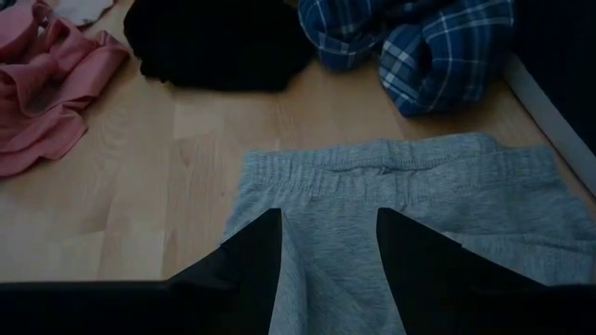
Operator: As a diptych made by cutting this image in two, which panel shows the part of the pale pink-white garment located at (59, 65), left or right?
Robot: left
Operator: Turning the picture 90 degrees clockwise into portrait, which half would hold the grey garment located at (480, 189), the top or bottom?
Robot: bottom
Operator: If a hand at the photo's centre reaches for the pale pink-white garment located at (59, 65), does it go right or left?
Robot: left
